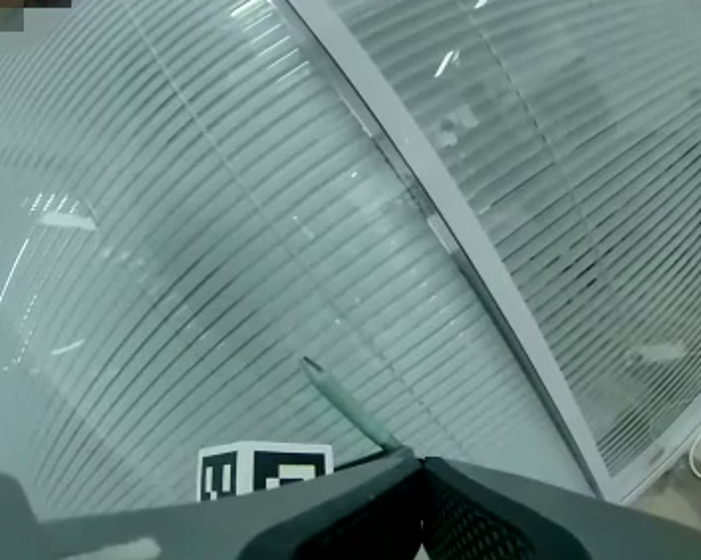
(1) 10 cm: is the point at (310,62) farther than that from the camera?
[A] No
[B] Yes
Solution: [B]
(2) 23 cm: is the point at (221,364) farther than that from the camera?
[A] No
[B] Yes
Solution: [B]
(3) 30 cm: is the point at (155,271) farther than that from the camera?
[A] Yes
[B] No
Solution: [A]
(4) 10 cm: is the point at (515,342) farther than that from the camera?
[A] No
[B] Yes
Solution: [B]
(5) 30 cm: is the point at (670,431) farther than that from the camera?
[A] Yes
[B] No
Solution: [A]
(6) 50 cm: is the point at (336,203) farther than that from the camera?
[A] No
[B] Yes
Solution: [A]
